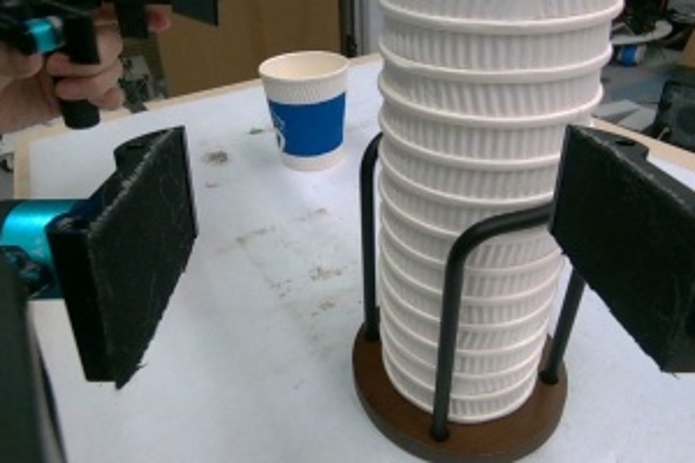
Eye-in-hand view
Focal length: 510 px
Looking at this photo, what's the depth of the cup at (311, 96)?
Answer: 42.9 centimeters
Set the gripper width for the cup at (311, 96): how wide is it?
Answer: 6.4 centimeters
